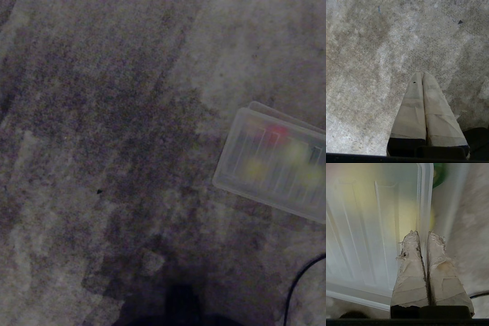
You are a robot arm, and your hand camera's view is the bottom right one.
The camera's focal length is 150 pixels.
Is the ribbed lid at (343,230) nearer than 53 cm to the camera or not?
yes
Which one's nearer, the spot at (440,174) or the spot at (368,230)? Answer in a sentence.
From the camera's viewpoint, the closer of the spot at (440,174) and the spot at (368,230) is the spot at (440,174).
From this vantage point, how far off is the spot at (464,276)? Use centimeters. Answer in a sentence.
The spot at (464,276) appears at a camera distance of 27.6 cm.
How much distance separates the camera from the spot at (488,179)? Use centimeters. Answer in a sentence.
The spot at (488,179) is at a depth of 17.6 cm.
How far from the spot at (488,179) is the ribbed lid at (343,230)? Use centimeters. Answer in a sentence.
The direct distance between the ribbed lid at (343,230) and the spot at (488,179) works out to 21.2 cm.
